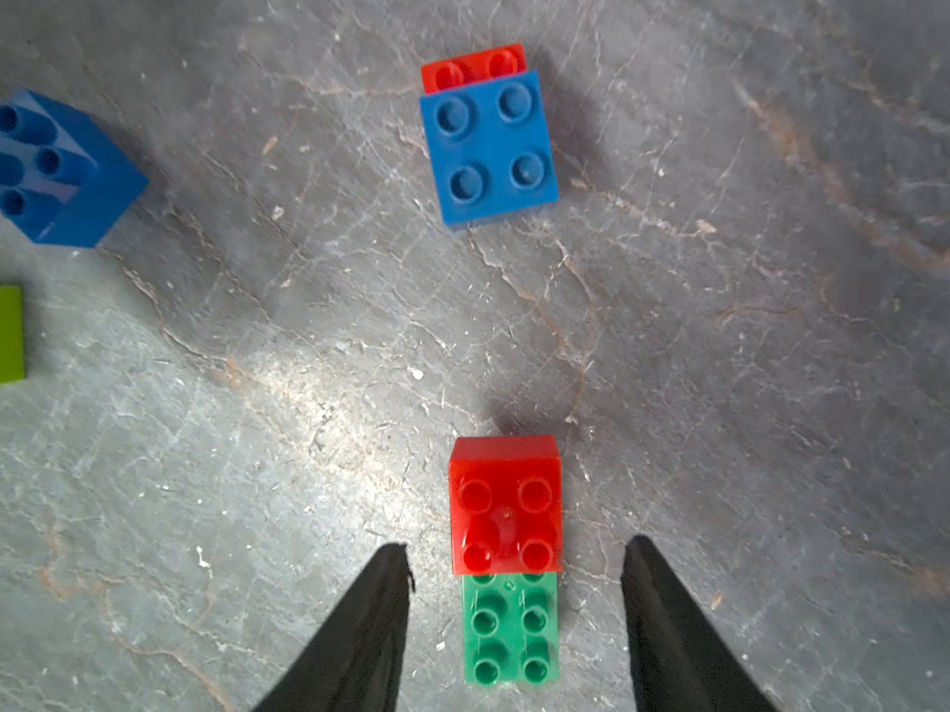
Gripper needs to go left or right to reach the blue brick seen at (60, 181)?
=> left
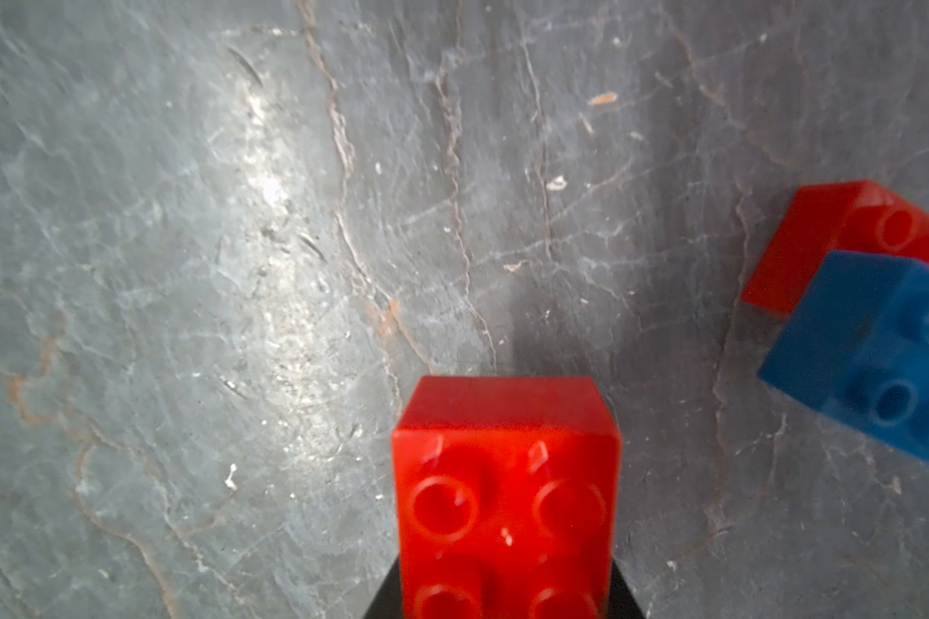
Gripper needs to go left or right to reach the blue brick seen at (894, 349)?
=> right
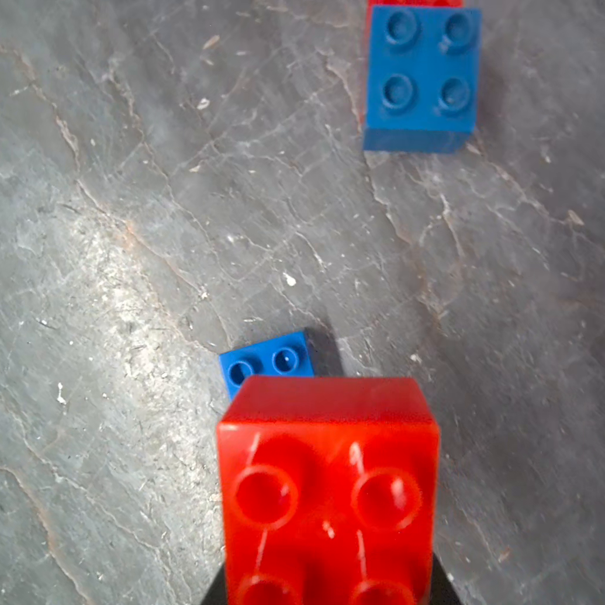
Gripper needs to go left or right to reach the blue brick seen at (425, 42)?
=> right
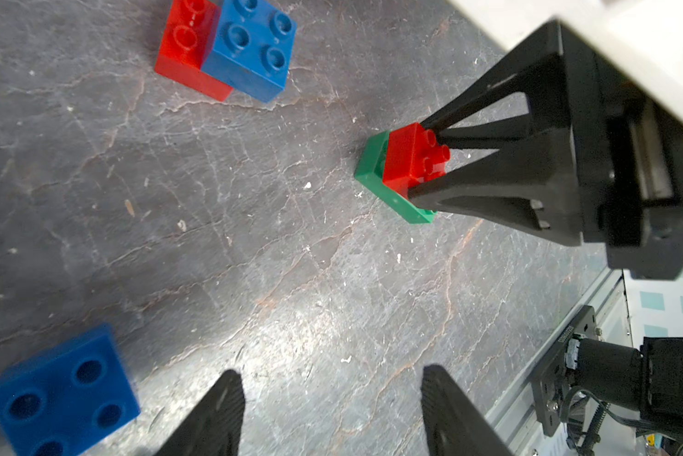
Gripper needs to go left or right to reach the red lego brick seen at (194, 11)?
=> left
